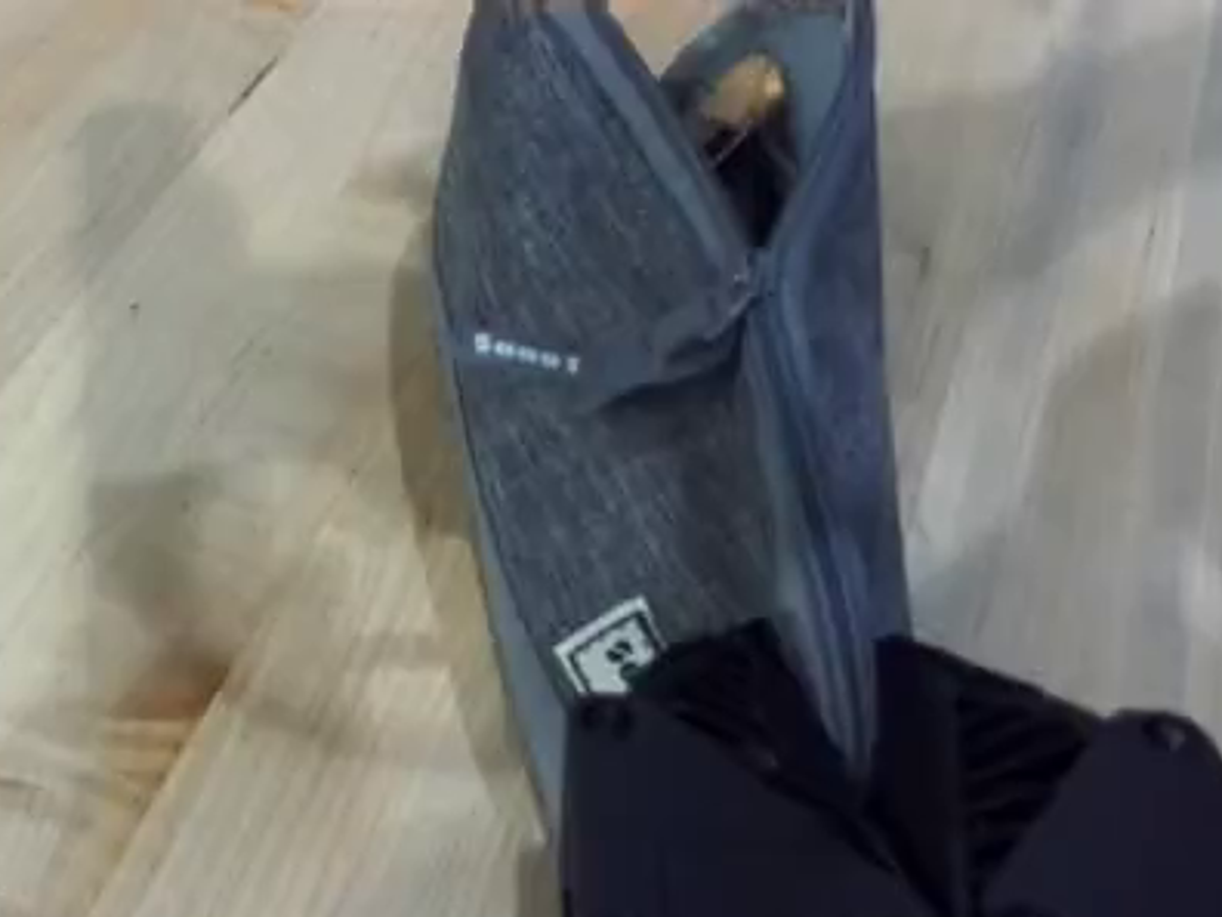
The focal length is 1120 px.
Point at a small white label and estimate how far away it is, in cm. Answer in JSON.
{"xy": [615, 646], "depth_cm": 21.9}
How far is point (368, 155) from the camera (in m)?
0.34
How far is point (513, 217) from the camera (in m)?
0.23
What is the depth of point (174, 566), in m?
0.27
